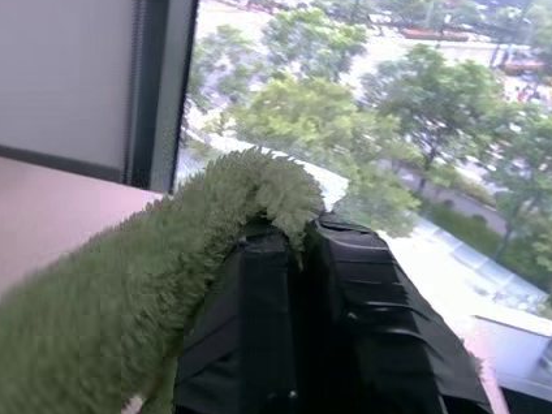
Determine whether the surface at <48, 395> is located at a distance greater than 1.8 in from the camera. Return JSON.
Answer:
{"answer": true}
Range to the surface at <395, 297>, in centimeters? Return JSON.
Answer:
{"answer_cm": 6.7}
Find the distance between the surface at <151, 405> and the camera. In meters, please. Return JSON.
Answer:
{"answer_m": 0.093}
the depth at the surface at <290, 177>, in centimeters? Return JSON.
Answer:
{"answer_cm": 9.2}
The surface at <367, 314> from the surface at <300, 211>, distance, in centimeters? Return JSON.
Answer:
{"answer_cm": 2.8}
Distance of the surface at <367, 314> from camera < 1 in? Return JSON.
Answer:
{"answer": false}
